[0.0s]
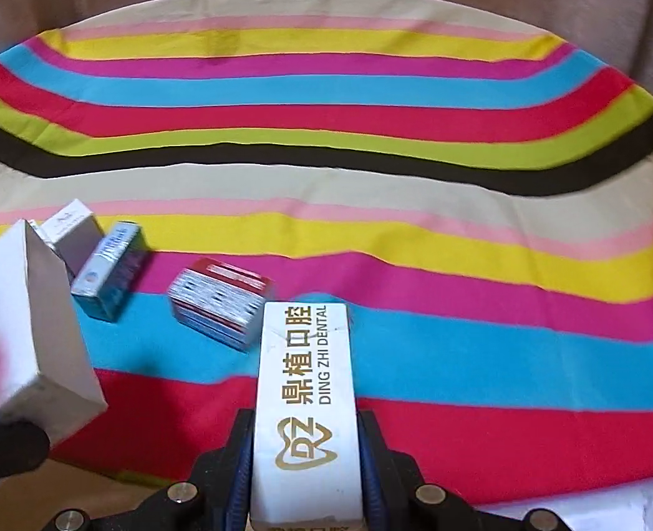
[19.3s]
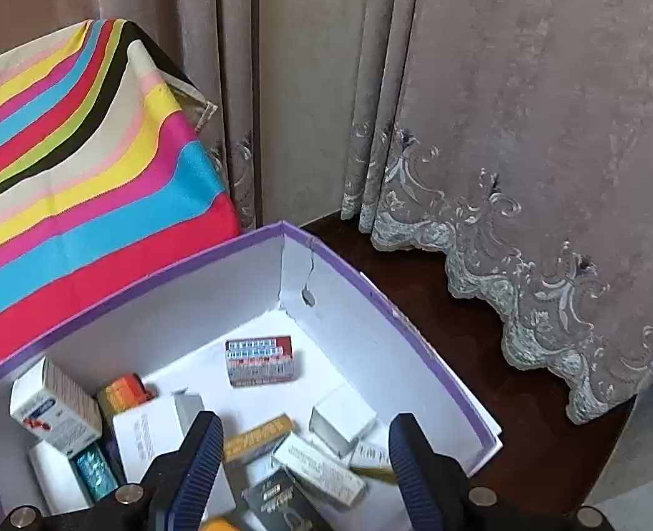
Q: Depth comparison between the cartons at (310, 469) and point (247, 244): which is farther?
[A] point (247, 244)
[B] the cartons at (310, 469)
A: A
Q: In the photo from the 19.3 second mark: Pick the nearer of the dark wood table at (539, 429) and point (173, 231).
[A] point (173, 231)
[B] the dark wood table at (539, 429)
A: A
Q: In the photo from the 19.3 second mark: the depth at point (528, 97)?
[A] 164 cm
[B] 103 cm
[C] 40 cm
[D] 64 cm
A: D
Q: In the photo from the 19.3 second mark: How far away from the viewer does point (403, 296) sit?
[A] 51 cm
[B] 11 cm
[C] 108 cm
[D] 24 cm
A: C
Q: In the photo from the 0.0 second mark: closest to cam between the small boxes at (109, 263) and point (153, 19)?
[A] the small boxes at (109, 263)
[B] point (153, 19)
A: A
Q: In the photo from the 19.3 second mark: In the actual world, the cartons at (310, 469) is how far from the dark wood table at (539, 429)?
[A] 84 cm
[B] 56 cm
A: A
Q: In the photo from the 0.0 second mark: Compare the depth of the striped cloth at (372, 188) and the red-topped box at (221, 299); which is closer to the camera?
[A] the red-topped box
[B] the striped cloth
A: A
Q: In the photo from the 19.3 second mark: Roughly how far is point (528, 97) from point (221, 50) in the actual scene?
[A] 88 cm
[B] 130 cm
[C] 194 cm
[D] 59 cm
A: D
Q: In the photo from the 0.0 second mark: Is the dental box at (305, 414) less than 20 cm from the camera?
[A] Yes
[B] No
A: A
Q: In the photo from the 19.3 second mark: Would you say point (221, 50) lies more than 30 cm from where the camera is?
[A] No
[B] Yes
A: B
